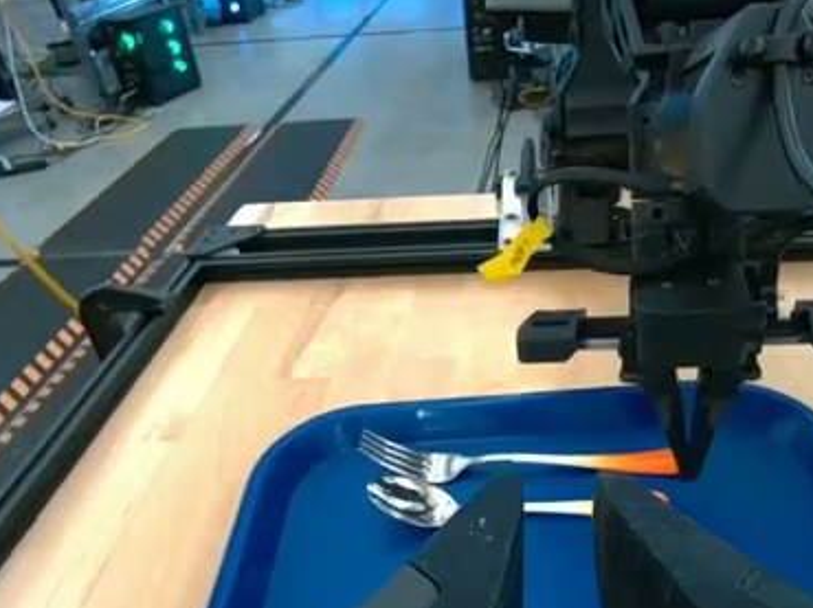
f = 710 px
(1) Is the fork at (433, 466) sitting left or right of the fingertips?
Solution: left
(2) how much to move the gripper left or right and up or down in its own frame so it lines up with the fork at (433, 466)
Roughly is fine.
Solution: 5 cm left, then 14 cm down
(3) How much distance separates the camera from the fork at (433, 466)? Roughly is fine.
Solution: roughly 44 cm
